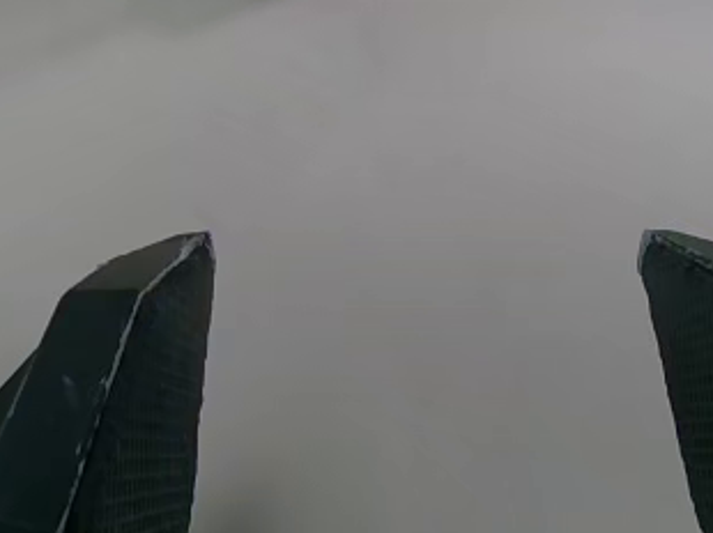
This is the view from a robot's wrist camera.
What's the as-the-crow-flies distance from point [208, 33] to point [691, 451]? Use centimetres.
15.7
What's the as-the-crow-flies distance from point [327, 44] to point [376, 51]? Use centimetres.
1.2
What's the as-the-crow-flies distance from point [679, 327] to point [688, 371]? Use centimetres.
0.5
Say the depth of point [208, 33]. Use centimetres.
21.4
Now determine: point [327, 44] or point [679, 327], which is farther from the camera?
point [327, 44]
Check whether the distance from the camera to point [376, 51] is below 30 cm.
Yes.
